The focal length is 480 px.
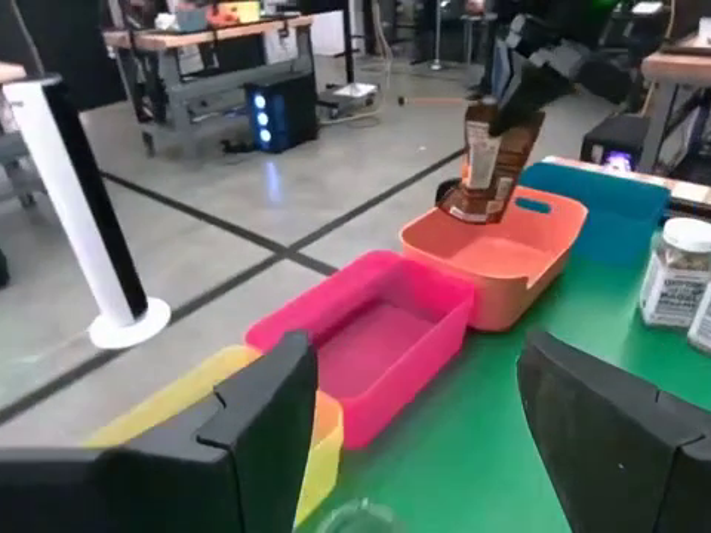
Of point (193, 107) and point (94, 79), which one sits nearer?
point (193, 107)

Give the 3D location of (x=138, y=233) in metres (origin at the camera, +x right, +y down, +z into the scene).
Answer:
(-1.187, -0.183, 2.664)

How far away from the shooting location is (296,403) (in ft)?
0.280

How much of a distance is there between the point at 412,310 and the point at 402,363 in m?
0.147

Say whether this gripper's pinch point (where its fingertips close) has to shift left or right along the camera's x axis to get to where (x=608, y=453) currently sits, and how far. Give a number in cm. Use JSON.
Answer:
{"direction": "right", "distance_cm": 2.4}

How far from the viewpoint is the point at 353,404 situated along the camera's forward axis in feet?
1.125

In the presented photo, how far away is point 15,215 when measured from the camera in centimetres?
298.5

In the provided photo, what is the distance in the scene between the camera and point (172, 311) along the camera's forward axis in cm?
201.9

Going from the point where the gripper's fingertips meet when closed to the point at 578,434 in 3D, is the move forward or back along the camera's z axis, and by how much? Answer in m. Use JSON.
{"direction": "back", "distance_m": 0.030}

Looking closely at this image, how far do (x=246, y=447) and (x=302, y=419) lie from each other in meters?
0.027

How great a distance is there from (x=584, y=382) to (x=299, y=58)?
3.920 m

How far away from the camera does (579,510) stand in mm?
79

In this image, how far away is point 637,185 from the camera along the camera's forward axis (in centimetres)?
63.8

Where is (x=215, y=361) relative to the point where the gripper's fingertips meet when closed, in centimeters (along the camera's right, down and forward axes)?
(-12.4, 5.5, 27.3)

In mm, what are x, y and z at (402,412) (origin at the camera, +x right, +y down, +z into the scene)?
(40, 125, 407)

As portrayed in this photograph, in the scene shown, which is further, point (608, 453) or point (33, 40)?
point (33, 40)

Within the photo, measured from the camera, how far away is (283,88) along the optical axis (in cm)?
344.5

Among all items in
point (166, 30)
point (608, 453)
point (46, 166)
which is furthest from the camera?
point (166, 30)

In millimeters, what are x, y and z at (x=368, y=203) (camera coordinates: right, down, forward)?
(76, -366, 2799)

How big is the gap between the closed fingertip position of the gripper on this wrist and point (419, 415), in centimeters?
31.7

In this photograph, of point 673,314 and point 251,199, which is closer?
point 673,314

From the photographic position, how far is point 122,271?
1.830 metres

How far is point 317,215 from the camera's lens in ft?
8.946

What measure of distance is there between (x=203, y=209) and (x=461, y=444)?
2.735 meters

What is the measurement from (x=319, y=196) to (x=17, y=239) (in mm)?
1701

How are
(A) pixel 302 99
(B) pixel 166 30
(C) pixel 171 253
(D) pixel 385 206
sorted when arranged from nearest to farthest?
1. (C) pixel 171 253
2. (D) pixel 385 206
3. (B) pixel 166 30
4. (A) pixel 302 99

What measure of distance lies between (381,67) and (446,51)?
78.0 centimetres
